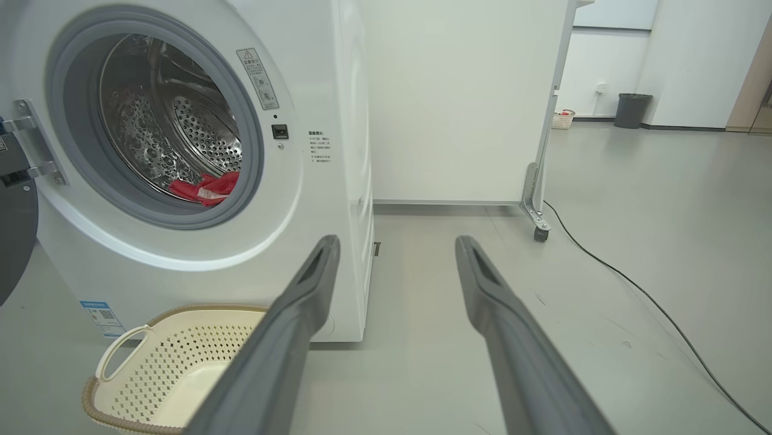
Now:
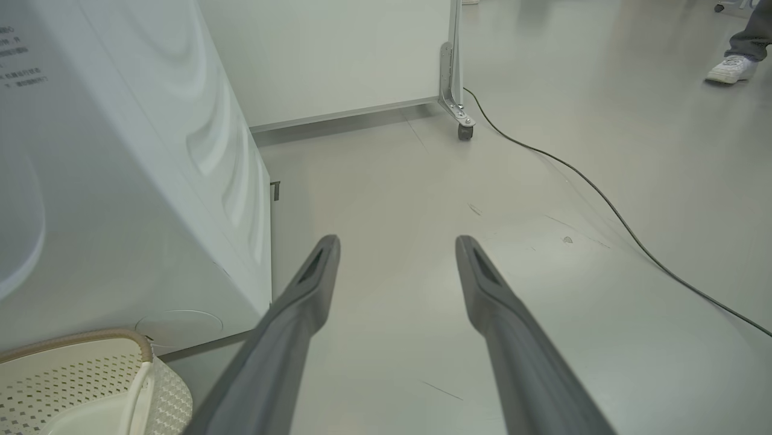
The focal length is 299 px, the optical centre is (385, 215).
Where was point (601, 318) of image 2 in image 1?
[649, 417]
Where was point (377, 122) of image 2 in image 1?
[463, 213]
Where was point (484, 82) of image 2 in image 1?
[564, 196]
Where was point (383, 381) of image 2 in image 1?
[443, 410]
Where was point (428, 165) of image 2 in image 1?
[503, 256]
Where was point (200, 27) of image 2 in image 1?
[368, 134]
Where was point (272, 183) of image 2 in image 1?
[375, 243]
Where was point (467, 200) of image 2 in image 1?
[535, 291]
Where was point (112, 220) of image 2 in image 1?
[317, 234]
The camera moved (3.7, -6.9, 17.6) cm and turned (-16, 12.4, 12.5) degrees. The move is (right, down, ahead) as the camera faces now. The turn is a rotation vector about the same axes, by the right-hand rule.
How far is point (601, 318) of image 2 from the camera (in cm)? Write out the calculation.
Same point in image 1: (649, 417)
Lens distortion: too large to triangulate
Depth: about 46.7 cm
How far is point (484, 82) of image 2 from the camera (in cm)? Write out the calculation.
Same point in image 1: (564, 196)
Lens distortion: small
Corrected for the turn = (564, 196) rotated by (16, -12.4, -12.5) degrees = (478, 83)
Parallax in x = 478 - 484 = -6 px, too small to triangulate
Depth: about 116.4 cm
